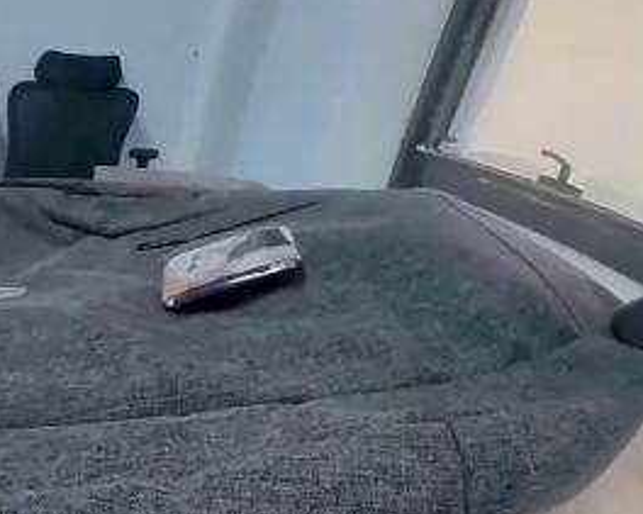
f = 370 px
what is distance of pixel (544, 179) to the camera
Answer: 767 mm
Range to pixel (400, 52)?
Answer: 979 mm
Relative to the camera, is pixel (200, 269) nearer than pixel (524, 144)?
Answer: yep
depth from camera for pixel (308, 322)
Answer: 162 mm
